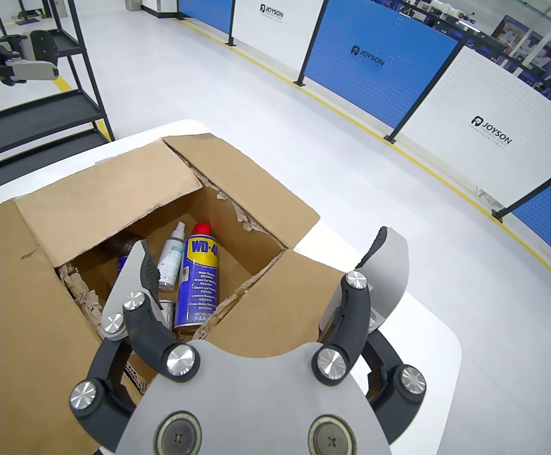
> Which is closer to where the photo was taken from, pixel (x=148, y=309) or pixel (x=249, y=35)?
pixel (x=148, y=309)
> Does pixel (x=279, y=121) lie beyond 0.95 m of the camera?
yes
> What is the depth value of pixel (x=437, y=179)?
2.12 m
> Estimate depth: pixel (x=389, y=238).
0.09 m
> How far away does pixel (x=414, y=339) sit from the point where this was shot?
0.42 m
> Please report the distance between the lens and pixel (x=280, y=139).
1.93 m
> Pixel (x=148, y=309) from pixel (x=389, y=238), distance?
0.10 m
